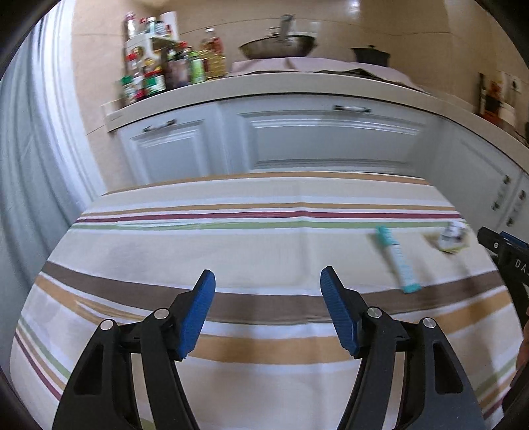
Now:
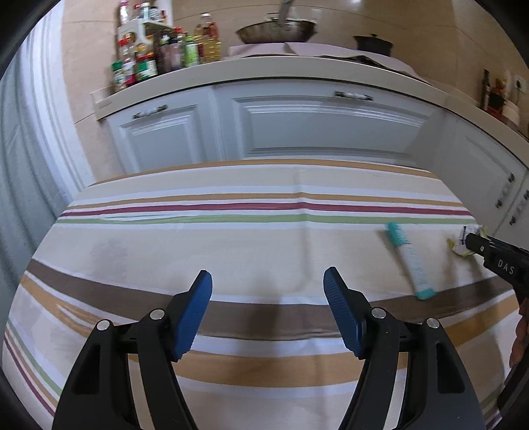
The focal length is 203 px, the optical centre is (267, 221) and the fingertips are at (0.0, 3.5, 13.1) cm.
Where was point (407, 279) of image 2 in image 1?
[394, 275]
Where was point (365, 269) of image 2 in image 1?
[355, 266]
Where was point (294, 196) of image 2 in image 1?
[295, 205]
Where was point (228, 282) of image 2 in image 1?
[232, 277]
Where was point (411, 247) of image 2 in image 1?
[399, 247]
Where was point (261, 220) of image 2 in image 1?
[265, 226]
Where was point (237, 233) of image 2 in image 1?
[242, 238]
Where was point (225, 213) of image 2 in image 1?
[232, 220]
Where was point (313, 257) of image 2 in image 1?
[310, 256]
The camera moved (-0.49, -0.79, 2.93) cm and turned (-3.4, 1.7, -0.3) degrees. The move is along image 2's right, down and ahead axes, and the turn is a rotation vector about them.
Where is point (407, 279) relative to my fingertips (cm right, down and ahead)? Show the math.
In image 1: (394, 275)
Lens distortion: too large to triangulate
Depth ≈ 15.1 cm
Right of the camera ≈ 13.0 cm
Down from the camera ≈ 5.4 cm
From the fingertips = (right, down, depth) − fingertips = (13.0, 5.4, 15.1) − (0.0, 3.5, 13.1) = (13.0, 1.9, 2.0) cm
Between the fingers? no
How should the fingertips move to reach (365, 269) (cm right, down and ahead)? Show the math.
In image 1: (355, 266)
Lens distortion: too large to triangulate
Depth ≈ 16.5 cm
Right of the camera ≈ 8.9 cm
Down from the camera ≈ 4.3 cm
From the fingertips = (right, down, depth) − fingertips = (8.9, 4.3, 16.5) − (0.0, 3.5, 13.1) = (8.9, 0.8, 3.4) cm
Between the fingers? no
